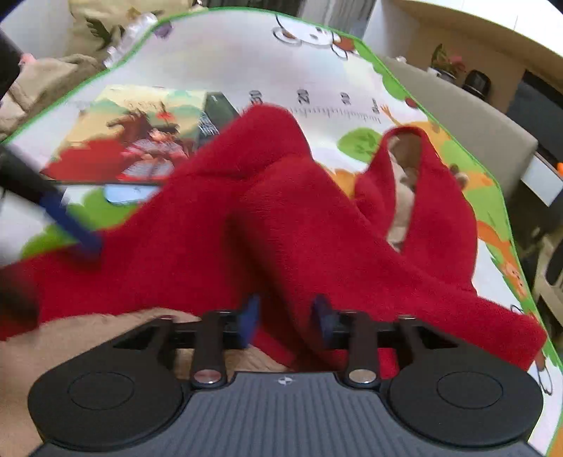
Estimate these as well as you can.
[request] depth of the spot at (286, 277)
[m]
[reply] 0.142
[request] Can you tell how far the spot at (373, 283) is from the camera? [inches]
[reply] 6.0
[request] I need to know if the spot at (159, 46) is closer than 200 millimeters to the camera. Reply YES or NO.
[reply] NO
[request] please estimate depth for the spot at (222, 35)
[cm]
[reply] 44.3
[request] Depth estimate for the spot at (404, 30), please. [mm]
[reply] 1512
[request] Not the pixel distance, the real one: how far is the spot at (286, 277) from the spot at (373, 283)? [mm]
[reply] 54
